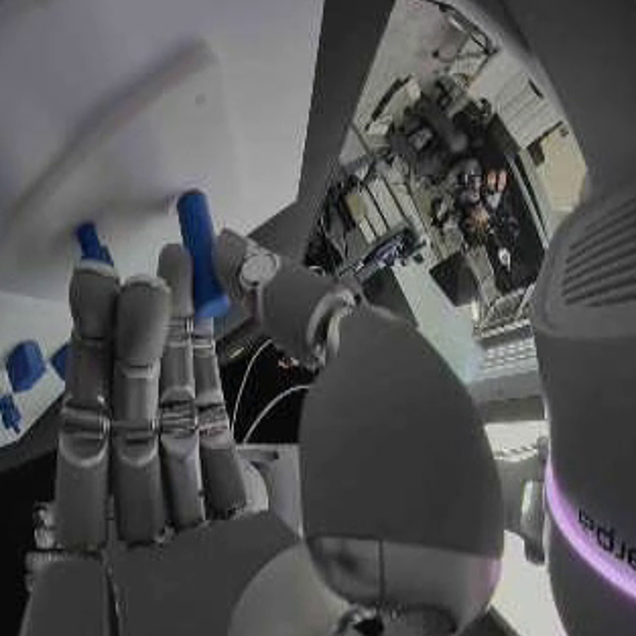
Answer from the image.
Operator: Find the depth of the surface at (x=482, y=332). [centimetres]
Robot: Roughly 291.5 centimetres from the viewpoint.
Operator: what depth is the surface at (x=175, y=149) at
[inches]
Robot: I'd estimate 3.8 inches.
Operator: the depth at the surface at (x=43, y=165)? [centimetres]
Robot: It's about 5.2 centimetres away.
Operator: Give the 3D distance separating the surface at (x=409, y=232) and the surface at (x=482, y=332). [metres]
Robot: Close to 2.205 metres.
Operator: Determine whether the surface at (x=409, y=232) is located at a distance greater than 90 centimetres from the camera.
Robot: Yep
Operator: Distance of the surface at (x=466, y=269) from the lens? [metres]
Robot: Roughly 2.846 metres.
